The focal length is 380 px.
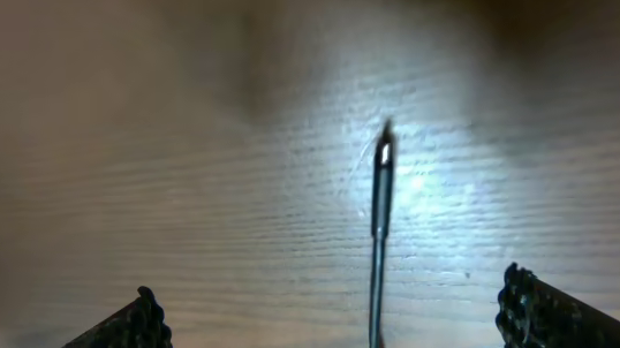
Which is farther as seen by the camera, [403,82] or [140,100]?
[140,100]

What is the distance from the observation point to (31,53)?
135 millimetres

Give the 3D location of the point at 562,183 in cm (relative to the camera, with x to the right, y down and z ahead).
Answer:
(7.9, 0.3, 11.3)

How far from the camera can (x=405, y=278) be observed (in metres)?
0.148

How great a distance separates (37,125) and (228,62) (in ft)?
0.300

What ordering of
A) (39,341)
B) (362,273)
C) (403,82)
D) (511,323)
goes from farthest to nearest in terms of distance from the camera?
(39,341)
(362,273)
(403,82)
(511,323)

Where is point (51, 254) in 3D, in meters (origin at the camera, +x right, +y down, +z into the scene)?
(-0.136, 0.042, 0.197)

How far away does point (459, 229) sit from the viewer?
0.131 metres

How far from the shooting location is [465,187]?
0.122 m

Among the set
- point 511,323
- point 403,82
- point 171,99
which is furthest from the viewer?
point 171,99

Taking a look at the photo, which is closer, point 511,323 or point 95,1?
point 511,323

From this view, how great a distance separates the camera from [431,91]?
10.8 cm

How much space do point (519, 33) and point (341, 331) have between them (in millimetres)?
142

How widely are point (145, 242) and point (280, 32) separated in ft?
0.388

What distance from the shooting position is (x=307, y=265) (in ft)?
0.516

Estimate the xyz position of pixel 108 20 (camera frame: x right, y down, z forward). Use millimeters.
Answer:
(-64, -49, 122)

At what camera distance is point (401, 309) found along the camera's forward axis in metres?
0.158

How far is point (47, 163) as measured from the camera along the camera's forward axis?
16.2cm

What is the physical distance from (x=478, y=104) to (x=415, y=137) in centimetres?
2.1

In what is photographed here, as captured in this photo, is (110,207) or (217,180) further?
(110,207)

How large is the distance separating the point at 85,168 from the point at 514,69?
16.3cm

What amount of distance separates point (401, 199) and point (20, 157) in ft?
0.532

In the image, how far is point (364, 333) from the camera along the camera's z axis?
0.564ft
